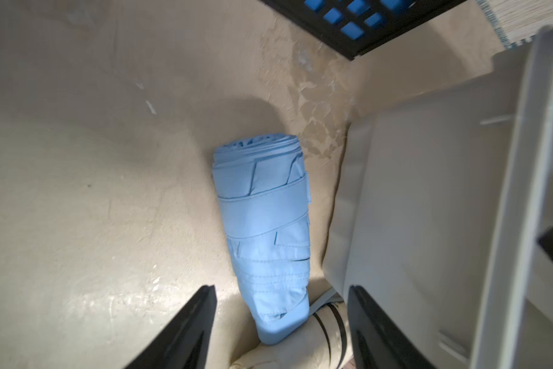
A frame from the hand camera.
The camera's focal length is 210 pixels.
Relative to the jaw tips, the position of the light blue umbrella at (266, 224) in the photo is higher.
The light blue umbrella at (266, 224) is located 0.055 m from the end effector's fingertips.
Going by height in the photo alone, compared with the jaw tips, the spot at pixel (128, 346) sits lower.
